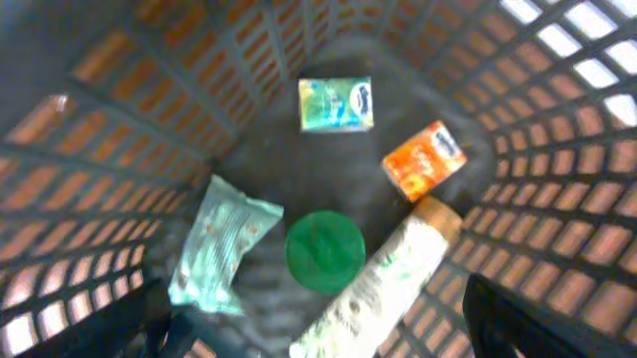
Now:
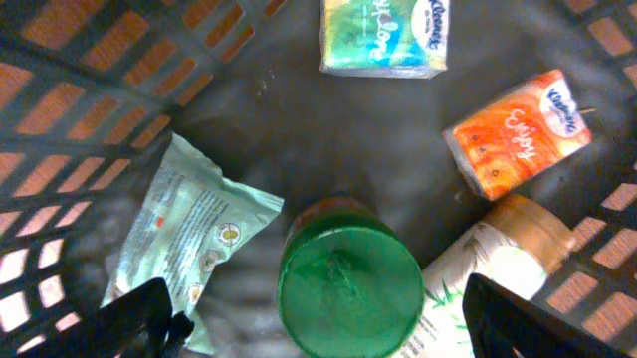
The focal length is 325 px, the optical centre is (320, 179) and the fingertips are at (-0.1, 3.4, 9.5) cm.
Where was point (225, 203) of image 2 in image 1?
[248, 213]
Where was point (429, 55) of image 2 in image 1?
[362, 118]
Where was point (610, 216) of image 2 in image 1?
[483, 205]
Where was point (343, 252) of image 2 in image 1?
[318, 228]
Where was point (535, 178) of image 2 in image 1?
[443, 187]
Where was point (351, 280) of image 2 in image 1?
[324, 242]
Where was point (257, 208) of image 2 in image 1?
[267, 214]
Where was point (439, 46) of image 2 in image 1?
[367, 113]
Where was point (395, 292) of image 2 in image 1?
[348, 247]
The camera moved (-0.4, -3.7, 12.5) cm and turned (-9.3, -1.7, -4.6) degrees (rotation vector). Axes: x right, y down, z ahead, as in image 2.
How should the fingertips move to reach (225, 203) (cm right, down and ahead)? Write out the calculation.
Same point in image 1: (248, 213)
Lens distortion: small
With the camera's turn undone = (248, 213) rotated by (9.3, 1.7, 4.6) degrees = (258, 155)
Disparity in y = 155 - 203 = -48 px
Pixels from centre = 155 - 179 = -24 px
Depth = (focal length * move down - pixels from centre * move ahead) / disparity = (325 * (-3.7) - (-24) * 12.5) / (-48) = (-1202.5 - (-300)) / (-48) = -902.5 / (-48) = 18.8 cm
Right of the camera = (x - centre x) * depth / focal length = (225 - 320) * 18.8 / 325 = -5.5 cm
Down from the camera = (y - centre y) * depth / focal length = (203 - 179) * 18.8 / 325 = 1.4 cm
Offset = (right, down, depth) - fingertips = (-5.5, 1.4, 18.8) - (-0.1, 3.4, 9.5) = (-5.4, -2.0, 9.3) cm
Between the fingers? no
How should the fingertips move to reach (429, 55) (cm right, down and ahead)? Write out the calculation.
Same point in image 1: (362, 118)
Lens distortion: small
With the camera's turn undone = (362, 118) rotated by (9.3, 1.7, 4.6) degrees = (381, 65)
Disparity in x = 381 - 429 = -48 px
Pixels from centre = 381 - 320 = 61 px
Depth = (focal length * move right - pixels from centre * move ahead) / disparity = (325 * (-0.4) - 61 * 12.5) / (-48) = (-130 - 762.5) / (-48) = -892.5 / (-48) = 18.6 cm
Right of the camera = (x - centre x) * depth / focal length = (429 - 320) * 18.6 / 325 = 6.2 cm
Down from the camera = (y - centre y) * depth / focal length = (55 - 179) * 18.6 / 325 = -7.1 cm
Offset = (right, down, depth) - fingertips = (6.2, -7.1, 18.6) - (-0.1, 3.4, 9.5) = (6.3, -10.5, 9.1) cm
Between the fingers? no
